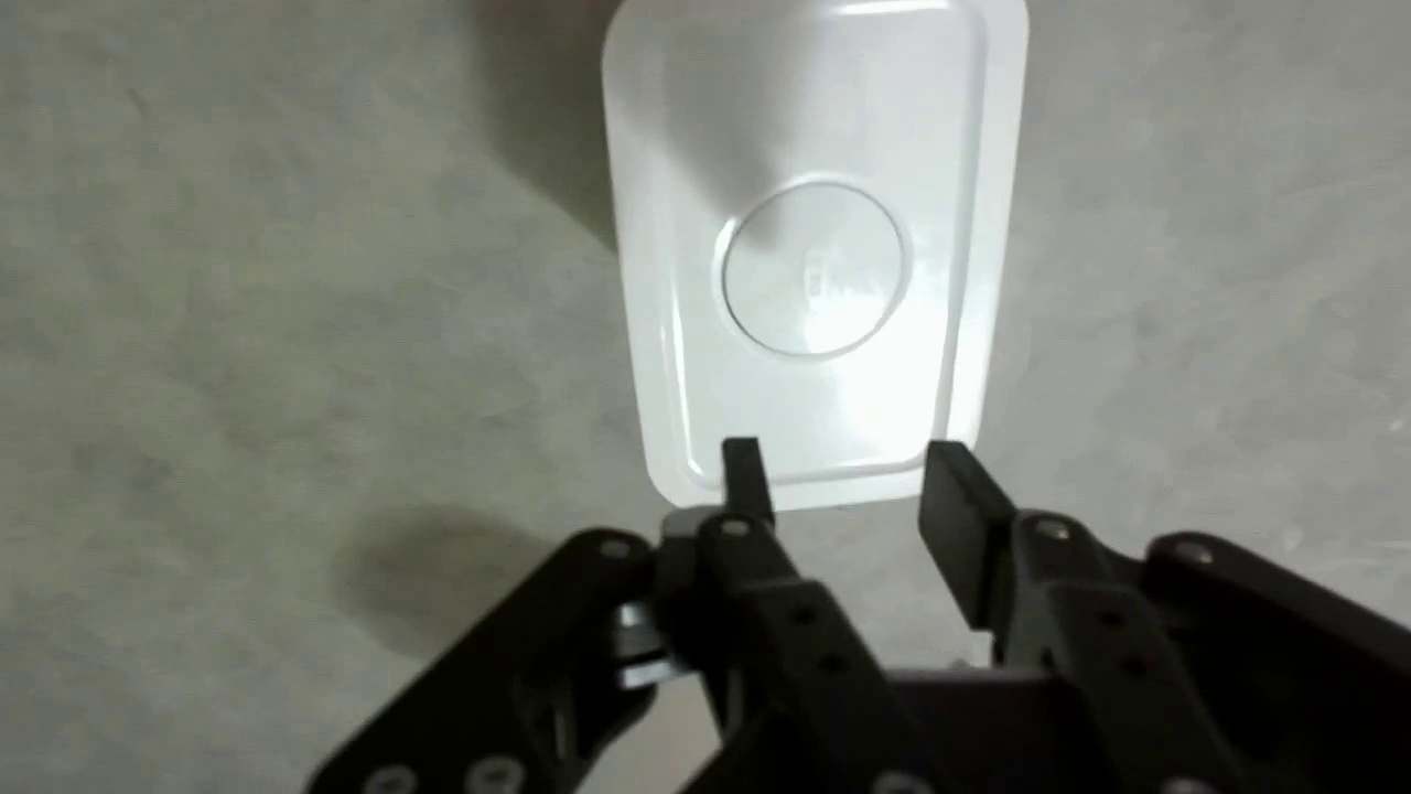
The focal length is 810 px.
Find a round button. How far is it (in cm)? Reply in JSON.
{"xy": [814, 270], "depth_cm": 22.7}
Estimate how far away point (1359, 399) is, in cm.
46.2
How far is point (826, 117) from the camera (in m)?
0.208
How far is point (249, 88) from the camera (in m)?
0.342
